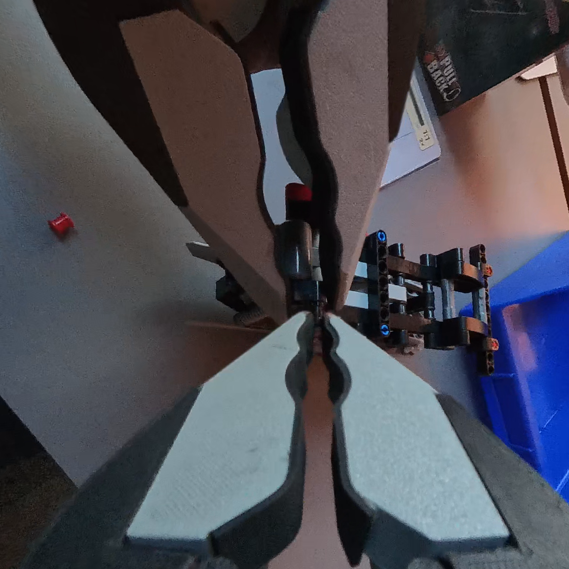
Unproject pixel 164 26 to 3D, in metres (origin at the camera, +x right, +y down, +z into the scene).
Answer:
(-0.026, -0.055, 0.103)

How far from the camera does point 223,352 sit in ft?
0.775

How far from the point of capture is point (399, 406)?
0.086 meters

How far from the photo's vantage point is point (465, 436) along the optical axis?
76mm

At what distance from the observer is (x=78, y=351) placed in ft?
0.653

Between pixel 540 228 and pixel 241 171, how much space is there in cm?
45.5

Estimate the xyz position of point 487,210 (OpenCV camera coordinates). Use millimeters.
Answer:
(204, -68, 400)

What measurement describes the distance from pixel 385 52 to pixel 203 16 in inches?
2.00

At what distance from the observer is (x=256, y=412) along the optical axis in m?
0.087

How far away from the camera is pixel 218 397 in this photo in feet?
0.303

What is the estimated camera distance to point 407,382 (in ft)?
0.311

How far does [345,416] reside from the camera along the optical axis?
0.084 metres

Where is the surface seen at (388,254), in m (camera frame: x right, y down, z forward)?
(0.054, -0.013, 0.205)

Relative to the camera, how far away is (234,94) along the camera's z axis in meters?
0.113
